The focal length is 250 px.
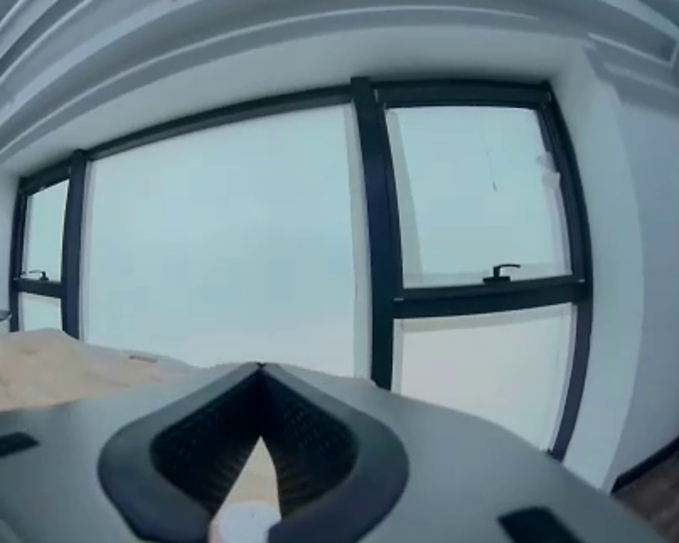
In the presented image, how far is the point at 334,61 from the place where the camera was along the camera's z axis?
782 millimetres

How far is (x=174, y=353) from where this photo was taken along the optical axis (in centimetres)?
101.2

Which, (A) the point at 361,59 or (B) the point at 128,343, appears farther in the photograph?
(B) the point at 128,343

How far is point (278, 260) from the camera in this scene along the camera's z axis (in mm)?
1009

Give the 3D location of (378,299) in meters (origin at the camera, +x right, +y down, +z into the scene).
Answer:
(0.136, 0.097, 0.914)

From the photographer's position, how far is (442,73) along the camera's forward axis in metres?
0.892

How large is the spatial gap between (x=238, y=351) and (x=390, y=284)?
0.675 metres

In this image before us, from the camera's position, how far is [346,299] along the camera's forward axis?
101.5 cm

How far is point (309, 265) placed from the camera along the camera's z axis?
3.319 ft

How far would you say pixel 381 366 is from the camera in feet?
3.000

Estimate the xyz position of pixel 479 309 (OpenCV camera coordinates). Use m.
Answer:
(0.523, 0.145, 0.946)

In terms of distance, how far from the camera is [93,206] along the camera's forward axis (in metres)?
1.003

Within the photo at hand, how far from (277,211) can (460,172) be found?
2.501ft

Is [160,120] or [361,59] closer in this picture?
[361,59]

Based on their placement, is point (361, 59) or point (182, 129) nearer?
point (361, 59)

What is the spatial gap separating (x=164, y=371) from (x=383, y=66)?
51.46 inches

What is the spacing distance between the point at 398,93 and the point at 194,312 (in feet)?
4.193

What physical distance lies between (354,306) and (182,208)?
0.891 meters

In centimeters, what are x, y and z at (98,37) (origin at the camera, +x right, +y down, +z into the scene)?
(-91.4, -96.1, 46.1)

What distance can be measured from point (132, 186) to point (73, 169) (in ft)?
1.639

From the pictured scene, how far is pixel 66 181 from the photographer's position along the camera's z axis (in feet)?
3.156
